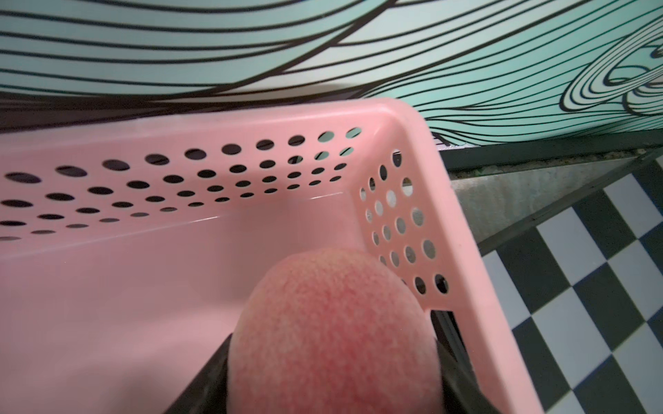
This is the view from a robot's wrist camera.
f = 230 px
The gap between the jaw tips and the pink basket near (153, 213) is about 11.8 centimetres.
